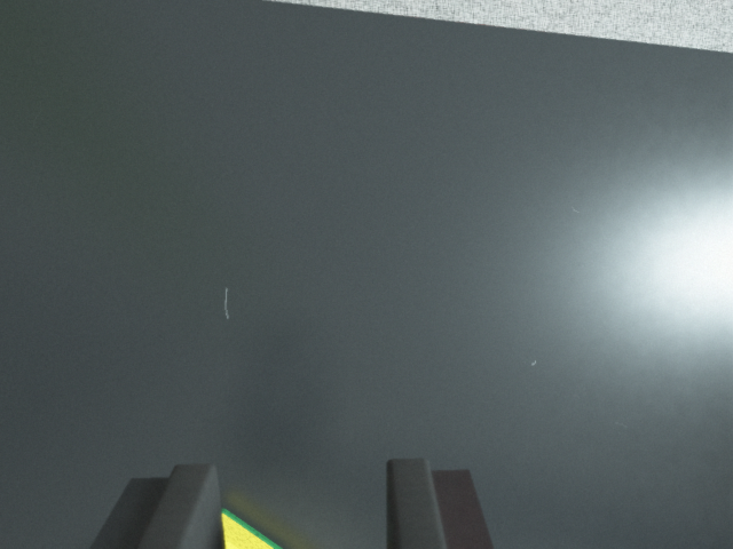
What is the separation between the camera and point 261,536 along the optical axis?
226mm

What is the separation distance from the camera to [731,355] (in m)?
0.278

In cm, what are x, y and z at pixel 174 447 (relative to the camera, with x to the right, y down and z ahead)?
(-8.5, 7.7, 23.0)

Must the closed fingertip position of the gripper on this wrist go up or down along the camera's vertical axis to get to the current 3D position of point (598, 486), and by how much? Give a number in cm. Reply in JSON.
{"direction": "down", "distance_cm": 6.4}

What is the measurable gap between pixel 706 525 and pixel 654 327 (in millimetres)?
102

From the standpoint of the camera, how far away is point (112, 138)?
0.800 ft

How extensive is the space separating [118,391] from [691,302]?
11.44 inches

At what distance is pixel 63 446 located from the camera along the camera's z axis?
0.732 feet

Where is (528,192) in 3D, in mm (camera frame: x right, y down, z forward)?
(85, -43, 273)

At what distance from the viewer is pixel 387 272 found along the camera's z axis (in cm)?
25.5

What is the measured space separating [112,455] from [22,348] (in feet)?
0.201

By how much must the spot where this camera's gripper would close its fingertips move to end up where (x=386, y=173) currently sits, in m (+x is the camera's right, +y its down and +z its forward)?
(0.021, -0.093, 0.172)

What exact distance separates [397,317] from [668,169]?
175 mm

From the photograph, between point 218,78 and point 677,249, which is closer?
point 218,78

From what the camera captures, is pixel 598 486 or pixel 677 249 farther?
pixel 677 249

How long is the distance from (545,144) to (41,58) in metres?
0.253

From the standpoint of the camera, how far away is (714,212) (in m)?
0.289

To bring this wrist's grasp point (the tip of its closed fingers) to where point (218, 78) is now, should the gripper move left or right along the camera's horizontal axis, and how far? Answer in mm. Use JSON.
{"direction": "left", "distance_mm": 62}

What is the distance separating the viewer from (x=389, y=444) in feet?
0.802

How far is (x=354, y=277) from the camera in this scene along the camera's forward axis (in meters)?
0.253

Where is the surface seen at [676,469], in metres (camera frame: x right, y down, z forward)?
(0.158, 0.100, 0.265)

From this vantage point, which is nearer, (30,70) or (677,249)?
(30,70)

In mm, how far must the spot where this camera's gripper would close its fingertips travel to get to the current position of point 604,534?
224

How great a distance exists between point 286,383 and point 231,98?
14.1 centimetres

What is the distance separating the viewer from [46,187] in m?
0.236
